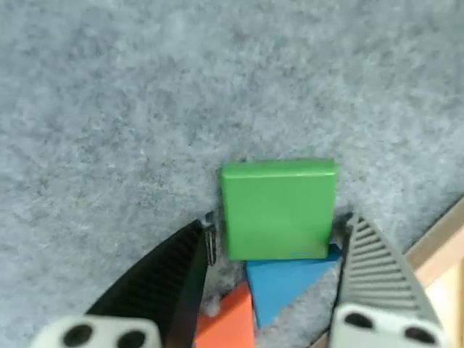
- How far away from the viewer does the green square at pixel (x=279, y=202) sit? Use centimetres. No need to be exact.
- 10 cm
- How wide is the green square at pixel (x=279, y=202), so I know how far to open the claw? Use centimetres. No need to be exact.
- 3 cm
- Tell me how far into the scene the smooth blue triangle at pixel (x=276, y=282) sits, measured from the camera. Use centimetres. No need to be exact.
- 12 cm
